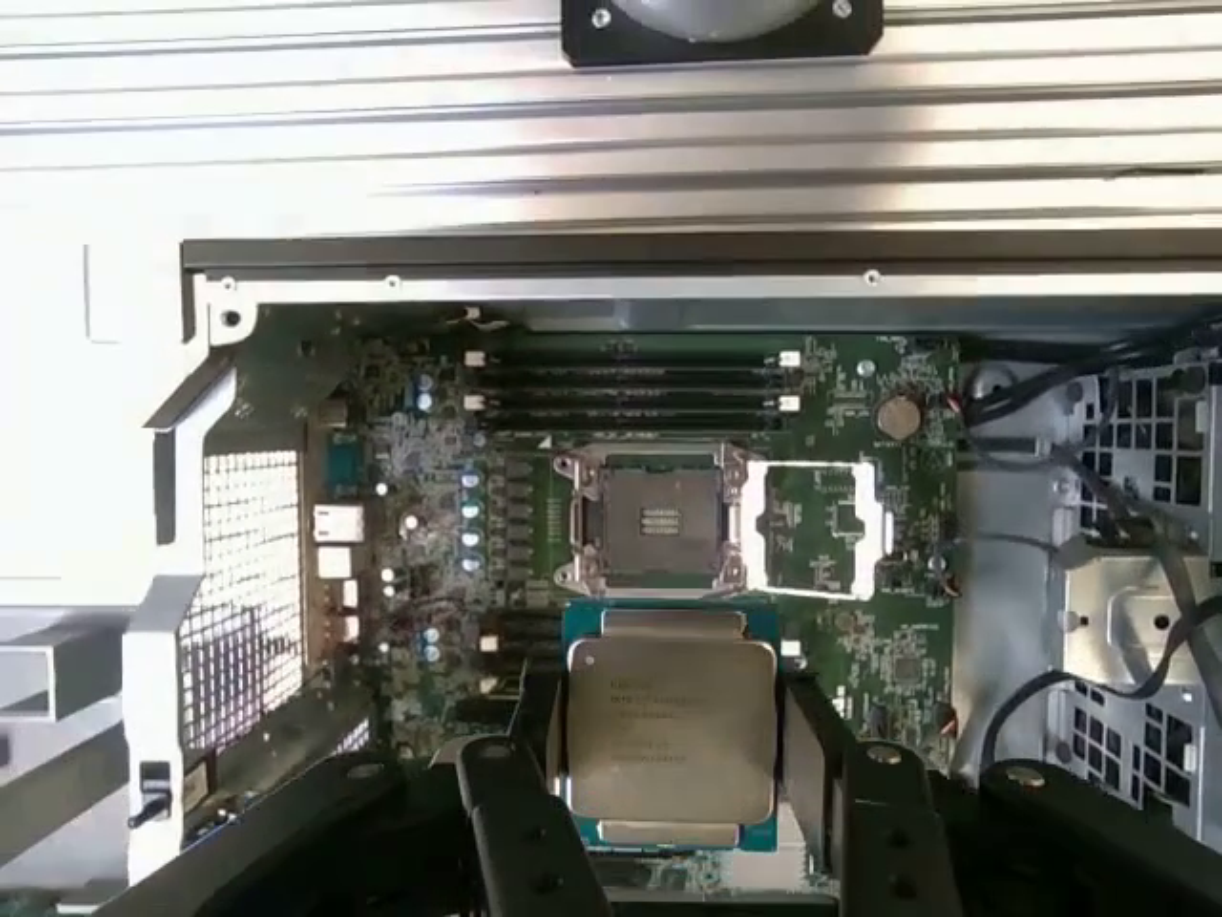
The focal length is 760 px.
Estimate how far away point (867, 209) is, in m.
0.215
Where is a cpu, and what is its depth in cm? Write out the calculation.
Position in the image: (671, 742)
Edge pixels: (665, 602), (665, 849)
Size in pixels = 849 - 602 = 247 px
True size ≈ 5.1 cm
Depth = focal length * true size / size in pixels = 760 * 5.1 / 247 = 15.7 cm
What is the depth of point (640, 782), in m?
0.158
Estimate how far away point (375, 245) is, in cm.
22.1
